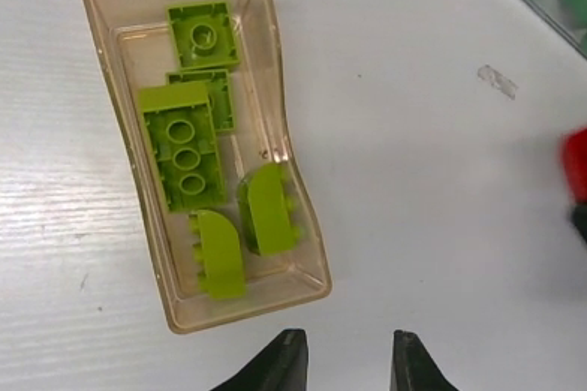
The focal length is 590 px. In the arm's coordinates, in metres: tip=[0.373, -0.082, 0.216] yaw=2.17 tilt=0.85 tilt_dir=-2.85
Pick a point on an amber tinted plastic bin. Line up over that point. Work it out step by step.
Amber tinted plastic bin: pixel (128, 3)
Where the gripper would land: (245, 284)
Offset right in the picture ≈ -0.054 m
Offset up in the picture ≈ 0.134 m
Picture right, in the arm's axes = (cos(yaw), sin(yaw)) = (cos(2.17), sin(2.17)) = (-0.564, 0.826)
Picture up, in the arm's axes = (-sin(yaw), cos(yaw)) = (-0.826, -0.564)
Move = offset right × picture right + offset up × picture up = -0.054 × (-0.564, 0.826) + 0.134 × (-0.826, -0.564) = (-0.080, -0.120) m
New position = tip + move = (0.373, -0.082) + (-0.080, -0.120) = (0.293, -0.202) m
Length of the move = √((-0.080)² + (-0.120)²) = 0.144 m
Lined up to begin with (within 0.02 m)? 0.144 ≥ 0.02, so no
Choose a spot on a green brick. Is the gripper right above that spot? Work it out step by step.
Green brick: pixel (174, 110)
Where the gripper would land: (245, 284)
Offset right in the picture ≈ -0.035 m
Offset up in the picture ≈ 0.084 m
Picture right, in the arm's axes = (cos(yaw), sin(yaw)) = (cos(2.17), sin(2.17)) = (-0.564, 0.826)
Picture up, in the arm's axes = (-sin(yaw), cos(yaw)) = (-0.826, -0.564)
Move = offset right × picture right + offset up × picture up = -0.035 × (-0.564, 0.826) + 0.084 × (-0.826, -0.564) = (-0.050, -0.076) m
New position = tip + move = (0.373, -0.082) + (-0.050, -0.076) = (0.323, -0.158) m
Length of the move = √((-0.050)² + (-0.076)²) = 0.091 m
Lined up (within 0.02 m)? 0.091 ≥ 0.02, so no
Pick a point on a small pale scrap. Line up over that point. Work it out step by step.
Small pale scrap: pixel (494, 78)
Where the gripper would land: (245, 284)
Offset right in the picture ≈ 0.163 m
Offset up in the picture ≈ 0.126 m
Picture right, in the arm's axes = (cos(yaw), sin(yaw)) = (cos(2.17), sin(2.17)) = (-0.564, 0.826)
Picture up, in the arm's axes = (-sin(yaw), cos(yaw)) = (-0.826, -0.564)
Move = offset right × picture right + offset up × picture up = 0.163 × (-0.564, 0.826) + 0.126 × (-0.826, -0.564) = (-0.196, 0.064) m
New position = tip + move = (0.373, -0.082) + (-0.196, 0.064) = (0.177, -0.018) m
Length of the move = √((-0.196)² + 0.064²) = 0.206 m
Lined up to begin with (within 0.02 m)? 0.206 ≥ 0.02, so no
